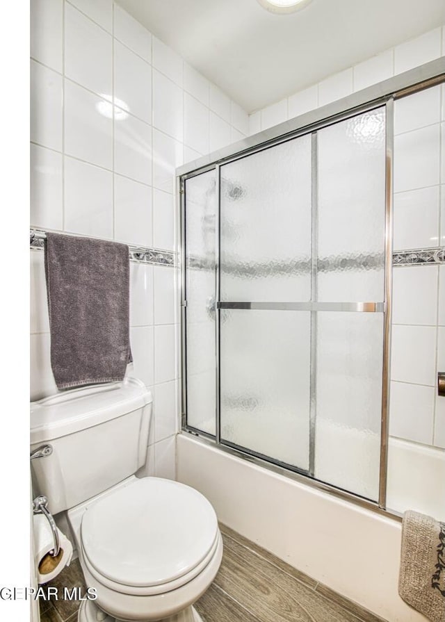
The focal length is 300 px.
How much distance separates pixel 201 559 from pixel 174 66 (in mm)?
2097

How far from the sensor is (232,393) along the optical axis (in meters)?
1.43

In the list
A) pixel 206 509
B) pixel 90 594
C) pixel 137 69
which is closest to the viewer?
pixel 90 594

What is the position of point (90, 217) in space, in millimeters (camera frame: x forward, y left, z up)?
(1237, 537, 383)

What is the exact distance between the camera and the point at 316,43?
1543 mm

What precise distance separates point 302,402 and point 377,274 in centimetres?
55

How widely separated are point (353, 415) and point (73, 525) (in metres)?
1.02

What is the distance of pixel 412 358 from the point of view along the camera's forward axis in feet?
4.96

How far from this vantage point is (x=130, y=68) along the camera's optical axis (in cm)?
138

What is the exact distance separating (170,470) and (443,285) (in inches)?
64.2

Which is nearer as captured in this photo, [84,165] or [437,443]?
[84,165]

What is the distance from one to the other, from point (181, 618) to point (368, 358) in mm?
996

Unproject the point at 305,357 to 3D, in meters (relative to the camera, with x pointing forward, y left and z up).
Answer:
(1.18, -0.32, -0.18)

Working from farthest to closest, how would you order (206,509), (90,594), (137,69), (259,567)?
1. (137,69)
2. (259,567)
3. (206,509)
4. (90,594)

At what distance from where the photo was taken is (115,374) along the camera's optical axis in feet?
4.14

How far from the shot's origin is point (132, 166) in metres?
1.39

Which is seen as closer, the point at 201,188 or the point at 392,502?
the point at 392,502

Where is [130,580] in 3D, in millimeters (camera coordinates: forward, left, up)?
(741, 225, -659)

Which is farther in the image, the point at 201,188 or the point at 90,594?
the point at 201,188

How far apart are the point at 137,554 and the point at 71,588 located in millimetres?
534

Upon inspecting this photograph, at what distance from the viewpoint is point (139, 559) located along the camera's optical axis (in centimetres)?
79

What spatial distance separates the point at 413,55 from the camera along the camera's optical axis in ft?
4.97

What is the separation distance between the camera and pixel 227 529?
138 cm
